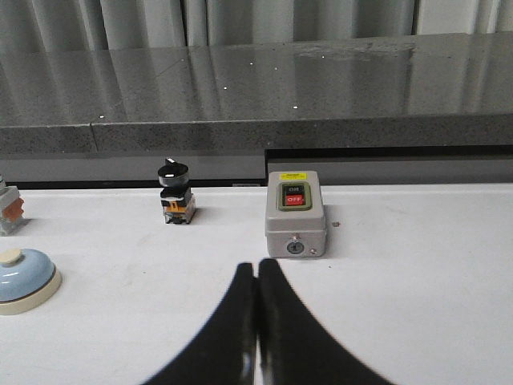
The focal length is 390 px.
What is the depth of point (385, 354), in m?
0.294
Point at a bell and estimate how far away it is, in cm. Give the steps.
Location: (22, 279)
Opposite edges: (31, 249), (31, 309)
Apparent size = 309 - 249 = 60 px
True size: about 5.5 cm
Distance = focal length * true size / apparent size = 390 * 5.5 / 60 = 35.8 cm
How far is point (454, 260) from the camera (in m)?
0.380
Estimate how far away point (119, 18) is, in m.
1.059
